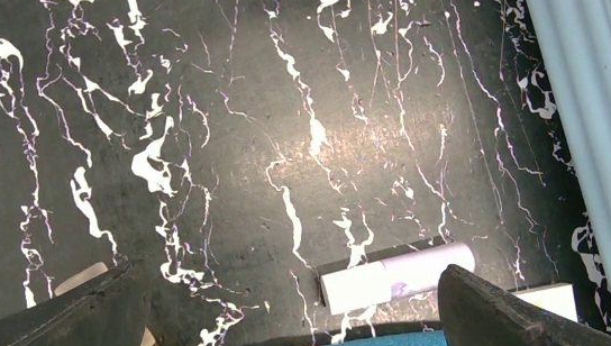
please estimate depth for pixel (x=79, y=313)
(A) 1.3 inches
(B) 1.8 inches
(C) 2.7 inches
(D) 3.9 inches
(D)
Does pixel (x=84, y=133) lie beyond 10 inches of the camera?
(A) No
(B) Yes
(B)
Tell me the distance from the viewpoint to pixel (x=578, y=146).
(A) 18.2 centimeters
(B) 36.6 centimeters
(B)
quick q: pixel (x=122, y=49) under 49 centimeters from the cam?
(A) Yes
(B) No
(A)
